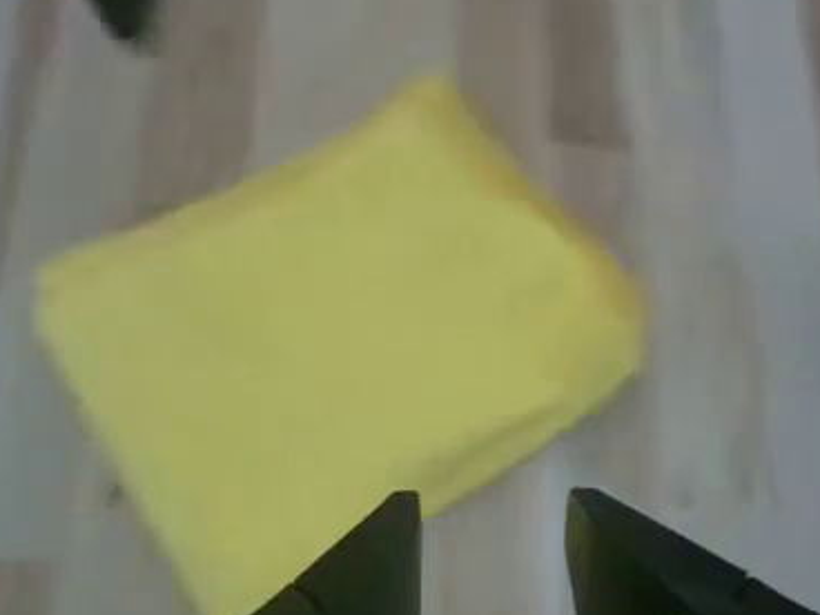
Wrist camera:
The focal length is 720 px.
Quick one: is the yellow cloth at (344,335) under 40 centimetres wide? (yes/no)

Yes

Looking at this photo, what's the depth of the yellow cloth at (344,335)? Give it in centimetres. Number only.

28.6

